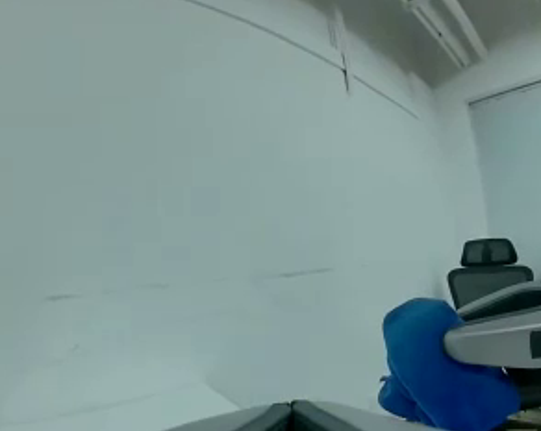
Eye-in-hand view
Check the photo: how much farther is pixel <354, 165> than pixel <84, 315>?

732 mm

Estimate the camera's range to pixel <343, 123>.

1362 mm

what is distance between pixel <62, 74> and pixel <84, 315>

680 mm

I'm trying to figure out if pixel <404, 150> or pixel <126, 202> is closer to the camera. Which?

pixel <126, 202>

